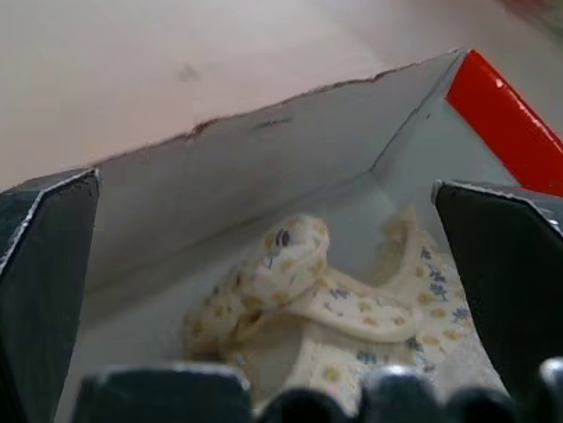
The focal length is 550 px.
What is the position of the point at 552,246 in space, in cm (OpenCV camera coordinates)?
(3.4, 0.4, 7.2)

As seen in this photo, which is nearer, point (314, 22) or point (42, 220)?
point (42, 220)

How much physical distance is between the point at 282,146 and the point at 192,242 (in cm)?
5.0

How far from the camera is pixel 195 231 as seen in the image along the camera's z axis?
7.28 inches

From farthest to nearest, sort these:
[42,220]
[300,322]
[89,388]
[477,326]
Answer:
[300,322] → [477,326] → [42,220] → [89,388]

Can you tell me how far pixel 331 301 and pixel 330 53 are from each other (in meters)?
0.143

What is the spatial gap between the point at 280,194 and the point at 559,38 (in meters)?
0.237

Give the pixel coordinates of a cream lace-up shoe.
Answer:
[328,310]

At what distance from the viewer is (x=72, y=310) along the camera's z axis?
8.3 centimetres

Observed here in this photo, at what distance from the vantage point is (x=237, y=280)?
0.168 m

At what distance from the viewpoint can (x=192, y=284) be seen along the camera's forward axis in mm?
185

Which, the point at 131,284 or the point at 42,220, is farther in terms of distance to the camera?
the point at 131,284

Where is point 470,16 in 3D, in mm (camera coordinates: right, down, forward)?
(110, -114, 316)

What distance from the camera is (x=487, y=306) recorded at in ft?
0.295

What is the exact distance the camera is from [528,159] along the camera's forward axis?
0.580 ft

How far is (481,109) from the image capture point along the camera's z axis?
181 mm

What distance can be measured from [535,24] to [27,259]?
1.140 ft

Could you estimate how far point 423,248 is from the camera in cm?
18.1
